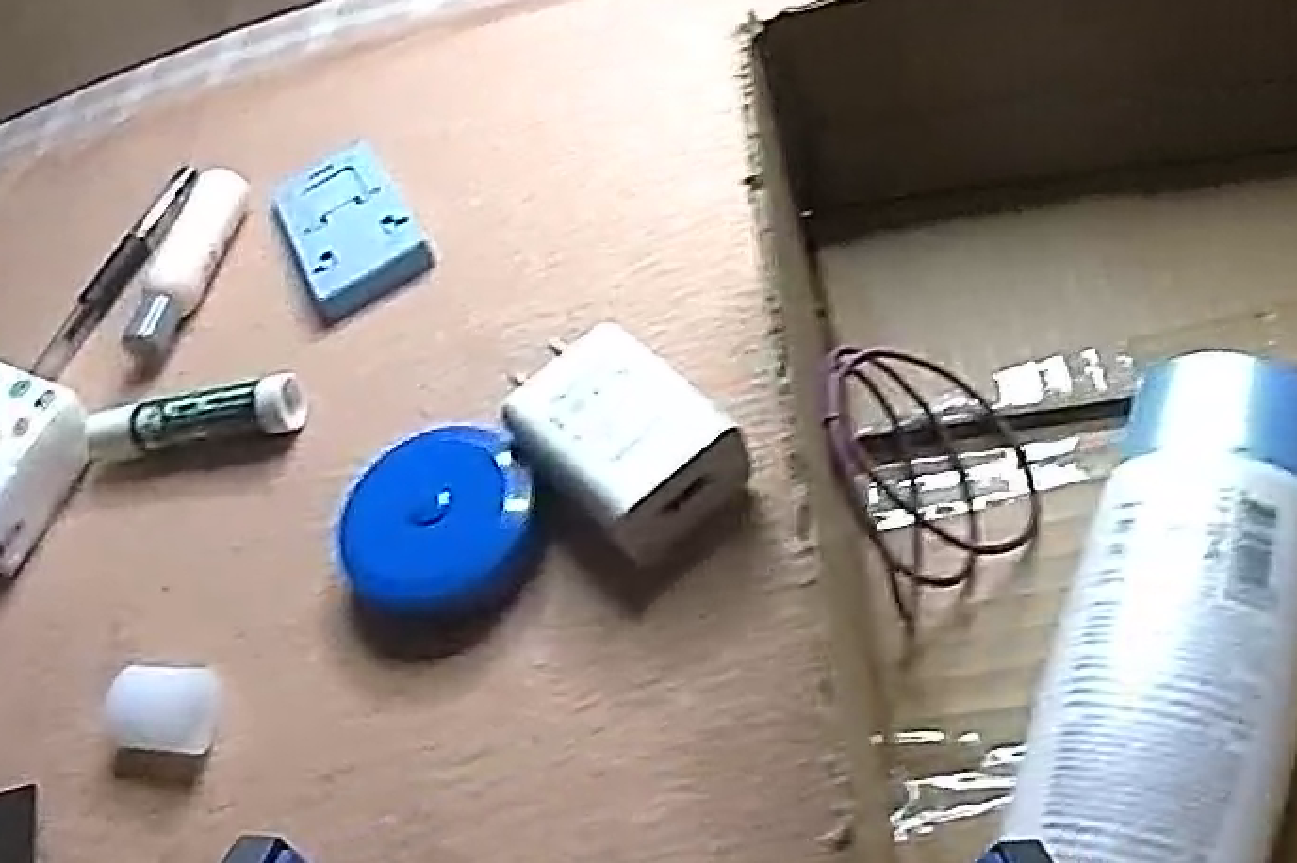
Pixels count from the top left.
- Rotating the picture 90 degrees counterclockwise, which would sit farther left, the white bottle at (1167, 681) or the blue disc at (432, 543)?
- The blue disc
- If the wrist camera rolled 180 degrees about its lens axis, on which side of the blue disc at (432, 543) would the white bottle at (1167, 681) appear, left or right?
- Left
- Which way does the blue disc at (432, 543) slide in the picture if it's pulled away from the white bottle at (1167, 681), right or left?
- Left
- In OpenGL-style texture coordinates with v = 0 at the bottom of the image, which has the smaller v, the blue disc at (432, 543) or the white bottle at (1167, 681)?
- The white bottle
